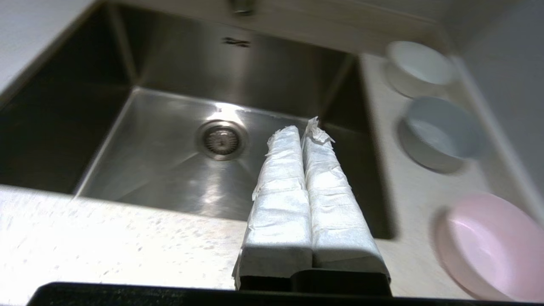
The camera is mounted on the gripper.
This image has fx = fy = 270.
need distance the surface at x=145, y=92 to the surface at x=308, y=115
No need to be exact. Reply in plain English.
42cm or so.
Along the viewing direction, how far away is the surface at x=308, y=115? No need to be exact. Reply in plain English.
Its depth is about 71cm.
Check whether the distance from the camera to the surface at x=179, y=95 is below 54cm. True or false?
False.
